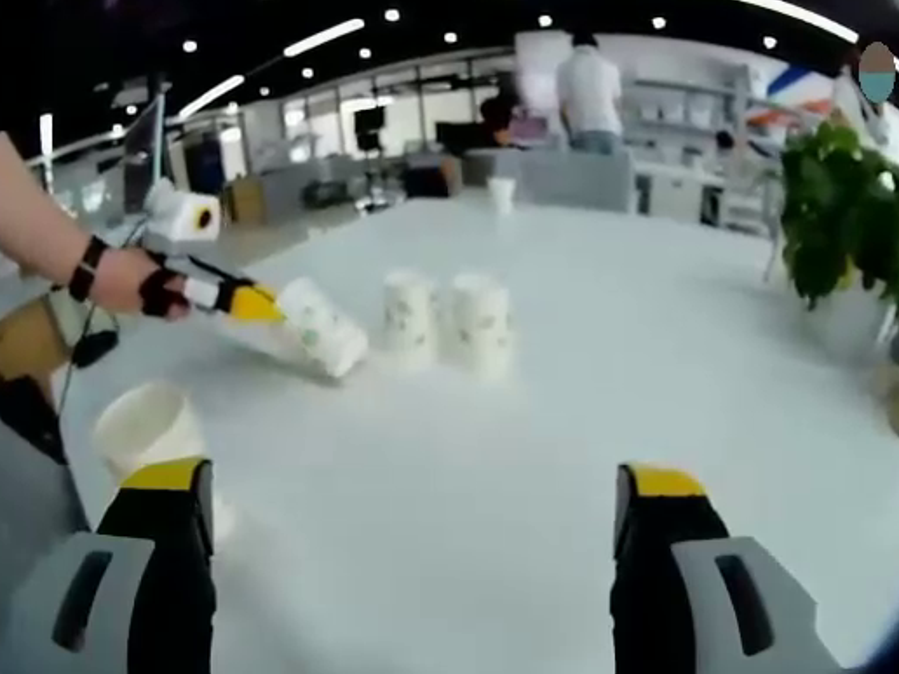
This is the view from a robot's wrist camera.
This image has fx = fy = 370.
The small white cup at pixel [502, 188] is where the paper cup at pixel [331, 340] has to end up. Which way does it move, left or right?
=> right
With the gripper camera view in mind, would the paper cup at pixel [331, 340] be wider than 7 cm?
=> no
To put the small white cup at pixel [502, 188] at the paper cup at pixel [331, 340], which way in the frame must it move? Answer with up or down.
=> down
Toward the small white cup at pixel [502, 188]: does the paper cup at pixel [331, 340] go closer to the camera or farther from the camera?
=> farther
